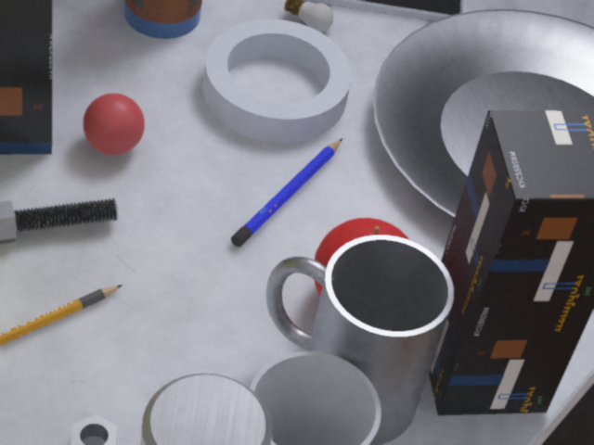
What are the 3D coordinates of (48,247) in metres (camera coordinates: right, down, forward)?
(-0.163, 0.017, 0.940)

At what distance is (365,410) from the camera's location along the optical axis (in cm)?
80.7

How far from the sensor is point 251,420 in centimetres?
72.5

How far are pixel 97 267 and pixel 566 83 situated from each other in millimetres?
405

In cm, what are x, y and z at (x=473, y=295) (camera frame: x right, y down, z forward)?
(10.0, 4.1, 81.4)

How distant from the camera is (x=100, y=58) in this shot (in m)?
1.067

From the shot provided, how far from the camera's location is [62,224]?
94.2 centimetres

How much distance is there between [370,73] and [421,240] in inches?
6.63

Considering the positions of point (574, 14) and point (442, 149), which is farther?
point (574, 14)

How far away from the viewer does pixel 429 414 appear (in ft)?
2.922

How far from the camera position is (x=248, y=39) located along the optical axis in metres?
1.070

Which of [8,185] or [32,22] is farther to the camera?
[8,185]

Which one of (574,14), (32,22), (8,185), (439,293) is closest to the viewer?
(439,293)

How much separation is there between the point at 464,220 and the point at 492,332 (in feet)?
0.219

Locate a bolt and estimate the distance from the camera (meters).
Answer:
[53,216], 0.937 meters

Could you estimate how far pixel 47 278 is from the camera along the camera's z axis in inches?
36.35

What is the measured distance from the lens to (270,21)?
108.3 cm

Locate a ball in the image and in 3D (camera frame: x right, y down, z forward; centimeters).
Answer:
(113,123), at (-12.4, -6.7, 97.2)

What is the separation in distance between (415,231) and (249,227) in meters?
0.118
